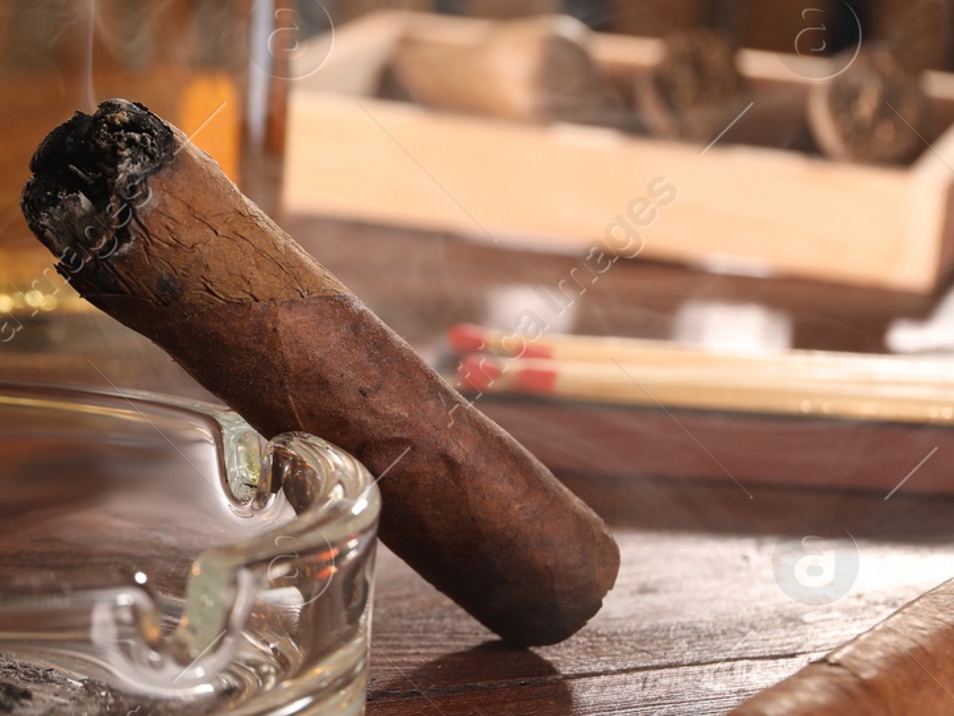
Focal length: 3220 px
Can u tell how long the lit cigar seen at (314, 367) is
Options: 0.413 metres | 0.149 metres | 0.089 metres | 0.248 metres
0.089 metres

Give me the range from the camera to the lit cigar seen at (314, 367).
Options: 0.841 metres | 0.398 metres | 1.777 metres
0.398 metres

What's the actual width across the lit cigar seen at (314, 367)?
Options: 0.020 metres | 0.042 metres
0.020 metres

